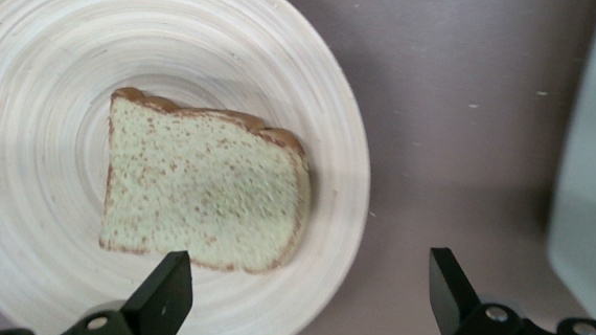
How far apart sideways are the gripper tips and the bread, and in what direction?
3 inches left, roughly.

Distance, please: fingertips to the plate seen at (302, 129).
The plate is 5 inches away.

Along the approach axis, how far is the bread ahead of the jaws?
About 4 inches along the axis.

